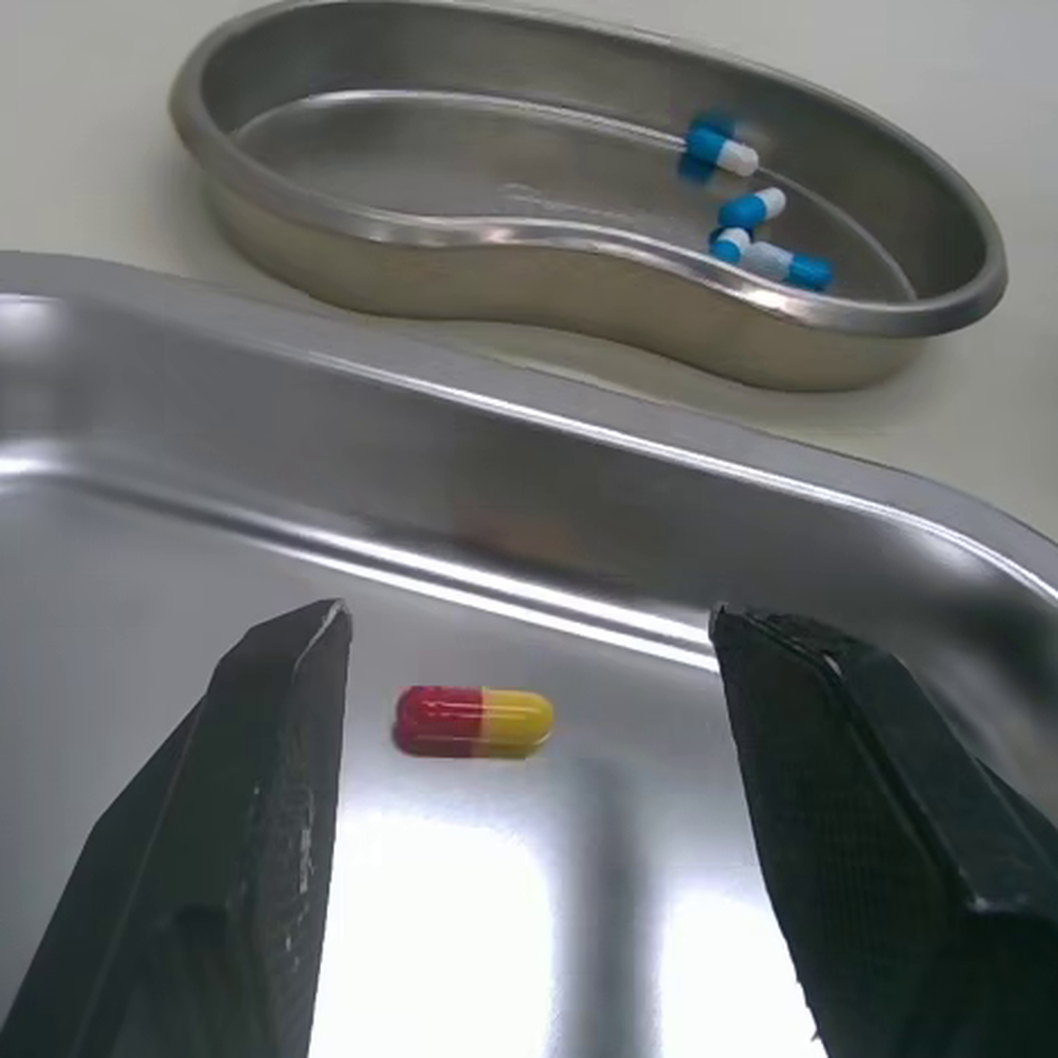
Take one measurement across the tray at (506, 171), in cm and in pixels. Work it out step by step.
True size ≈ 17.0 cm
Endpoints: (171, 108), (1004, 266)
Size in the image = √((1004 - 171)² + (266 - 108)²) = 848 px
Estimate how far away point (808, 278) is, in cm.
20.3
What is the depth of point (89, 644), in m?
0.121
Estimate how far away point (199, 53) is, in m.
0.186
